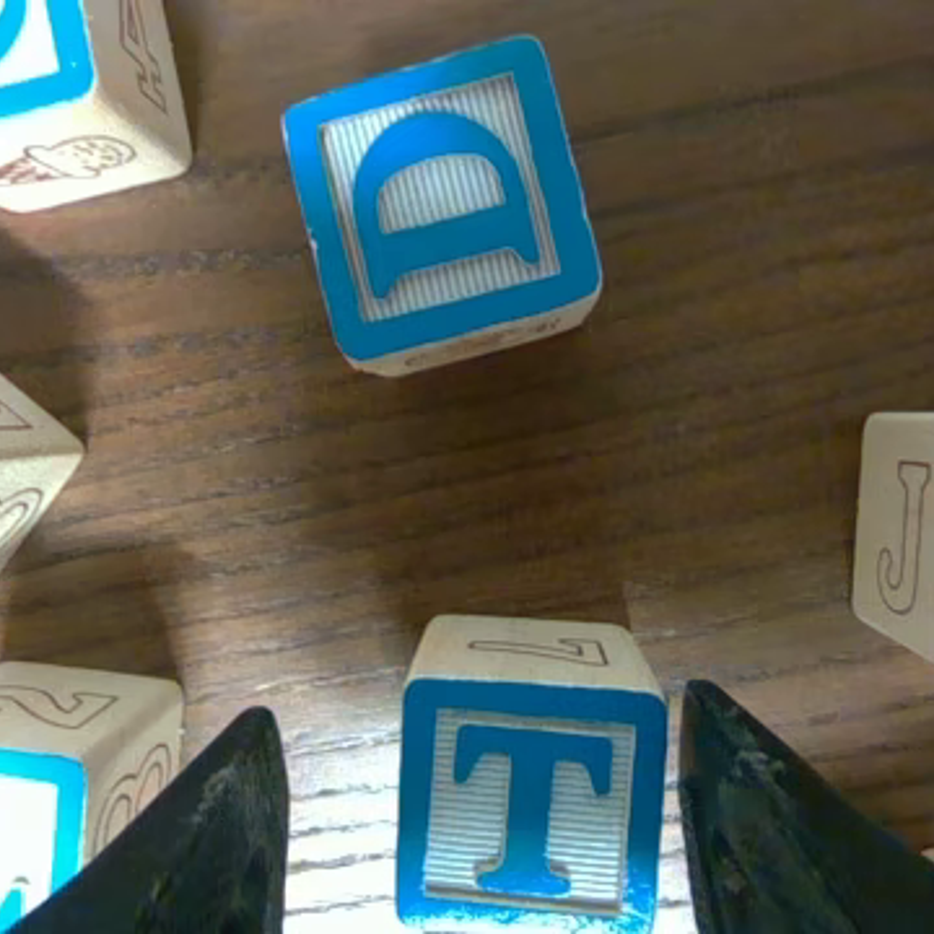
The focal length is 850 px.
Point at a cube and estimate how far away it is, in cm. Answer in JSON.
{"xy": [429, 151], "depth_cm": 9.2}
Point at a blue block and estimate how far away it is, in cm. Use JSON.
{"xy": [533, 756], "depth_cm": 9.4}
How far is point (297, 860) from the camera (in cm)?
12.8
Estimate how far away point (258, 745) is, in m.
0.082
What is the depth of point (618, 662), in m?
0.103
